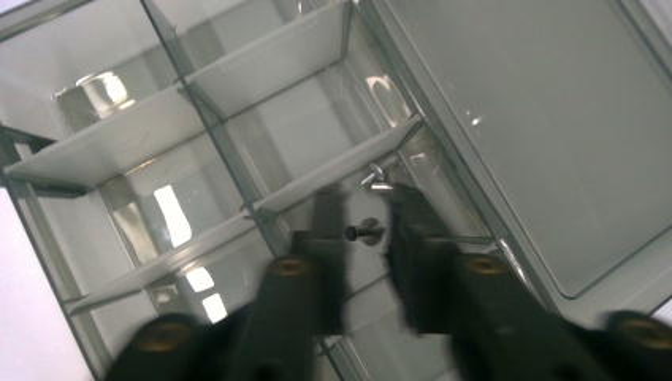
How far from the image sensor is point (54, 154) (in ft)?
0.372

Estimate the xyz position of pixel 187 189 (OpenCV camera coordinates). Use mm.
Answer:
(-65, 0, 151)

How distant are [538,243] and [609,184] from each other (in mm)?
42

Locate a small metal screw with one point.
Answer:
[362,234]

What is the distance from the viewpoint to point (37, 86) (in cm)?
15.7

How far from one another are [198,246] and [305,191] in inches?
1.69

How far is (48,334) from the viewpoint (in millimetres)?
144

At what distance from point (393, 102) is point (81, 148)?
0.403ft

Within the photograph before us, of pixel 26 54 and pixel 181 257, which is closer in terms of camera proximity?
pixel 181 257

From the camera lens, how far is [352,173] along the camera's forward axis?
0.499ft

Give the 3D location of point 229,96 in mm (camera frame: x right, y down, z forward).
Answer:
(-42, -37, 136)

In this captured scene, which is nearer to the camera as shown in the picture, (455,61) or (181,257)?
(181,257)

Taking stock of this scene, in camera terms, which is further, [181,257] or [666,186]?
[666,186]

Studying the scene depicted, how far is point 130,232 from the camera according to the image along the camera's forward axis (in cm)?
14.9

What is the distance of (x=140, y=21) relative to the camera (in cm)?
16.1

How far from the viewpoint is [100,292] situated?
107 millimetres

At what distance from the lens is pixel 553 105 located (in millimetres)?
151

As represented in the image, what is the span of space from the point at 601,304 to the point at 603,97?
0.296ft
